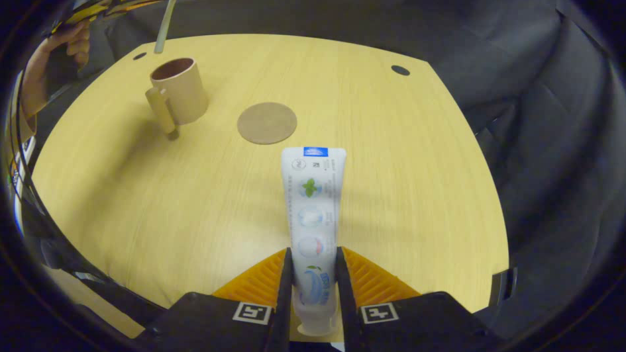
the round brown coaster camera distance - 31 cm
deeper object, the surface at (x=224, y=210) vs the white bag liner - white bag liner not found
desktop position in the image - (x=191, y=198)
the white toothpaste tube depth (from camera) - 12 cm
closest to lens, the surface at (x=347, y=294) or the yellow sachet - no yellow sachet in this image
deeper of the brown cup and the surface at (x=234, y=88) - the surface at (x=234, y=88)
